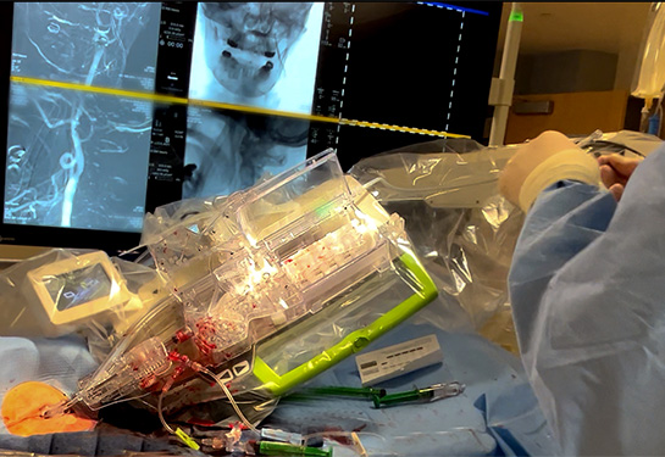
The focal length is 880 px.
Give me the depth of the surgical glove seen at (544, 168). Answer in mm. Tell me briefly.
The distance between the lens and the surgical glove seen at (544, 168) is 1136 millimeters.
